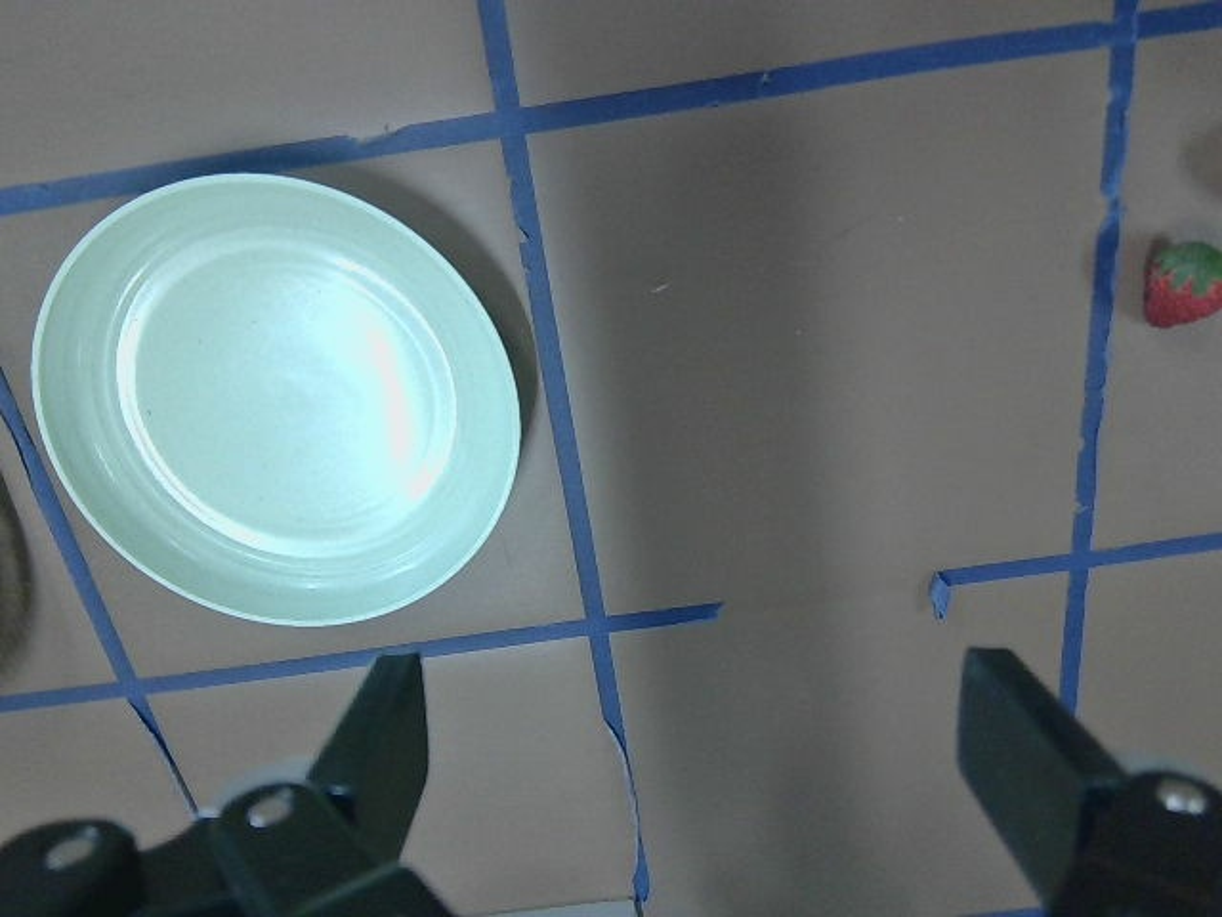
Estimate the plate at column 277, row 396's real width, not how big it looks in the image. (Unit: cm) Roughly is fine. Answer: 20
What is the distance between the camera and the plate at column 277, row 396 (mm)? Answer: 383
